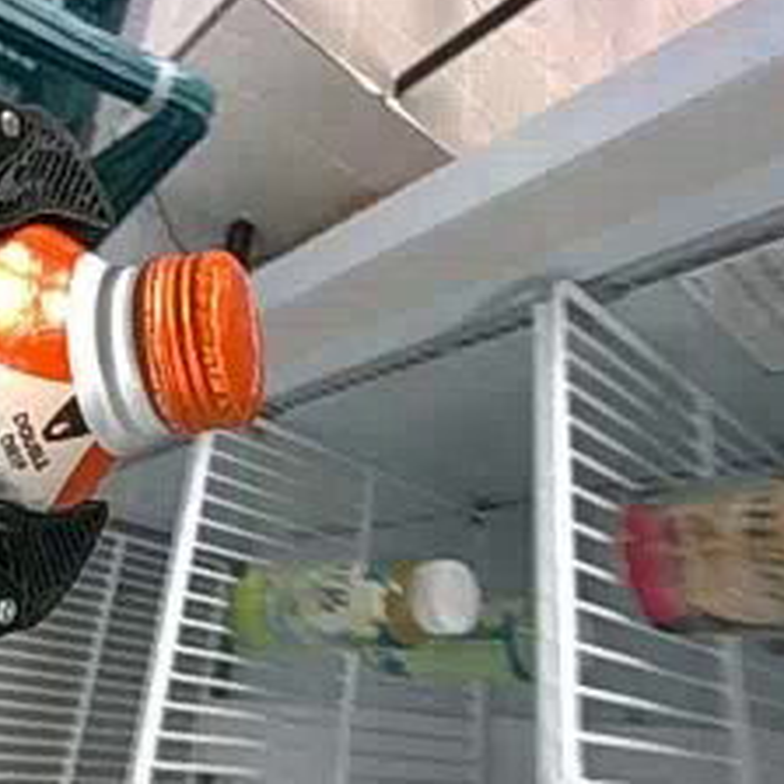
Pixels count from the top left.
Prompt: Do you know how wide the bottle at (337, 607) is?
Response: 4.7 cm

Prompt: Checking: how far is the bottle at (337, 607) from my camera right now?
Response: Around 44.7 cm.

